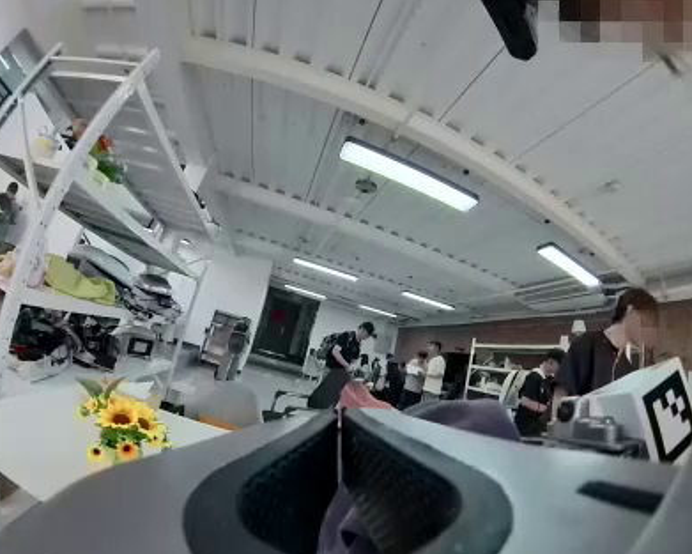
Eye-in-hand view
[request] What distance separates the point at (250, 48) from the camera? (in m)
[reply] Around 1.51 metres.
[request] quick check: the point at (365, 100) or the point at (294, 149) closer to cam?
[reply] The point at (365, 100).
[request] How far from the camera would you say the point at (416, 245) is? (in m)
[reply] Around 3.89 metres.
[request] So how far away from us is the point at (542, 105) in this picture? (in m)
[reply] Around 1.41 metres.
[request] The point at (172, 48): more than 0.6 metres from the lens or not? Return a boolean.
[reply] True
